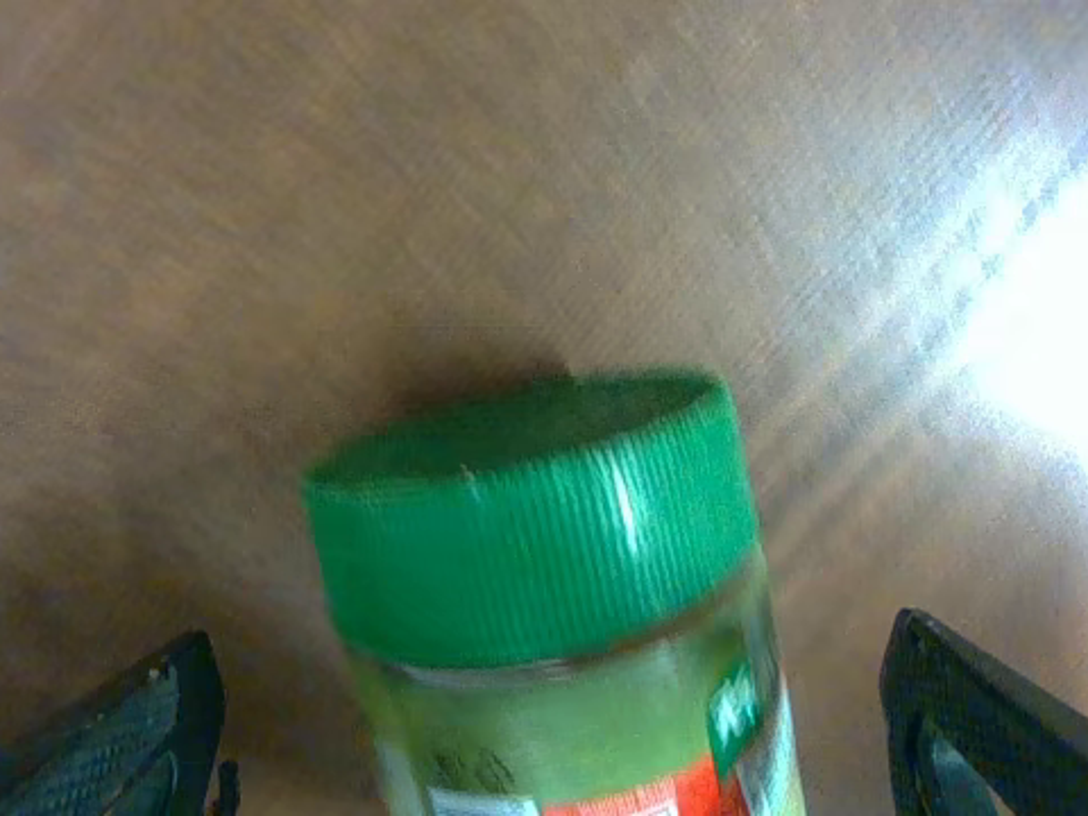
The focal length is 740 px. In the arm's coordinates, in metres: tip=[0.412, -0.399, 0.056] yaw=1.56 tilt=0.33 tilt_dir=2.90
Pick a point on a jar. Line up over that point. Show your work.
Jar: at (536, 531)
Going straight down, the gripper lands at: (527, 669)
Gap right in the image ~ 0.001 m
Gap up in the image ~ 0.020 m
Image right, in the arm's axes = (cos(yaw), sin(yaw)) = (cos(1.56), sin(1.56)) = (0.011, 1.000)
Image up, in the arm's axes = (-sin(yaw), cos(yaw)) = (-1.000, 0.011)
Move = gap right * image right + gap up * image up = 0.001 * (0.011, 1.000) + 0.020 * (-1.000, 0.011) = (-0.020, 0.001) m
Goal = tip + move = (0.412, -0.399) + (-0.020, 0.001) = (0.392, -0.398) m
Length of the move = sqrt((-0.020)**2 + 0.001**2) = 0.02002 m
Lined up to begin with (within 0.02 m)? 0.02002 >= 0.02, so no
